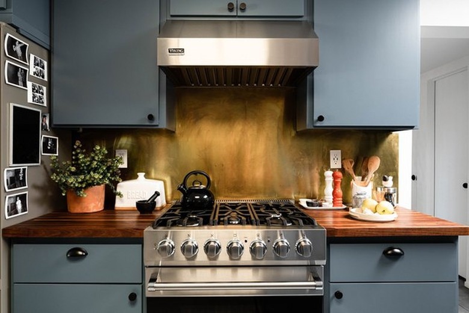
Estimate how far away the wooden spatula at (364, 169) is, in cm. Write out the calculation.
Edges: (364, 157), (364, 180)
Physical size ≈ 15.0 cm
Apparent size = 180 − 157 = 23 px
Focal length ≈ 310 px
Depth = focal length × physical size ÷ apparent size = 310 × 15.0 ÷ 23 = 202.2 cm
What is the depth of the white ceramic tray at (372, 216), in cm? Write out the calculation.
Edges: (348, 213), (396, 218)
Physical size ≈ 23.6 cm
Apparent size = √((396 − 348)² + (218 − 213)²) = 48 px
Depth = focal length × physical size ÷ apparent size = 310 × 23.6 ÷ 48 = 152.4 cm
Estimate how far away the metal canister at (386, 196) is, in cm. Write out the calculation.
Edges: (376, 191), (397, 191)
Physical size ≈ 12.2 cm
Apparent size = 397 − 376 = 21 px
Depth = focal length × physical size ÷ apparent size = 310 × 12.2 ÷ 21 = 180.1 cm
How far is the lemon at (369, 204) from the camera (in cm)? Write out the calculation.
Edges: (362, 203), (376, 206)
Physical size ≈ 7.6 cm
Apparent size = √((376 − 362)² + (206 − 203)²) = 14 px
Depth = focal length × physical size ÷ apparent size = 310 × 7.6 ÷ 14 = 168.3 cm
